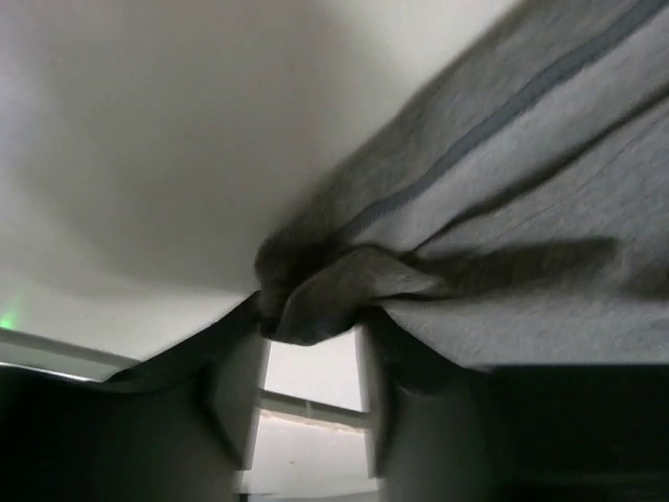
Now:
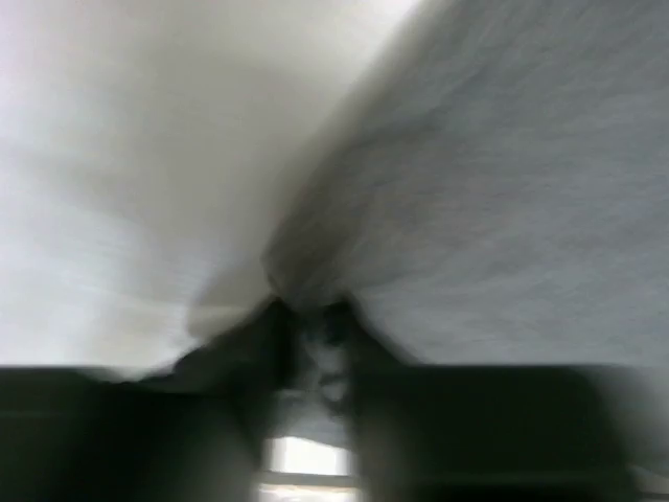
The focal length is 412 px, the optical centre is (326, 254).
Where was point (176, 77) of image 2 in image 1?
out of view
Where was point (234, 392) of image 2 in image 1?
on the gripper
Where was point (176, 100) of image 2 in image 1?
out of view
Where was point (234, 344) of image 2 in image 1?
on the gripper
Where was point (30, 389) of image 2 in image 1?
on the gripper
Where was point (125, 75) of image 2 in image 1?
out of view
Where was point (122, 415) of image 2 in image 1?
on the gripper
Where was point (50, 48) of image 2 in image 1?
out of view
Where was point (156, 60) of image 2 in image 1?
out of view
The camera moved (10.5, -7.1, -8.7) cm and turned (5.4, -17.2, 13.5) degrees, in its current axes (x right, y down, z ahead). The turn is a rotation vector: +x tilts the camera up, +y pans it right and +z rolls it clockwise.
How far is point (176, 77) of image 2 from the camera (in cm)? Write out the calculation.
Match in image 1: out of view, so can't triangulate
Depth ≈ 8.6 cm
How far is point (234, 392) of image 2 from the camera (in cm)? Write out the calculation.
Match in image 1: it moves with the camera, so can't triangulate
Depth ≈ 7.5 cm
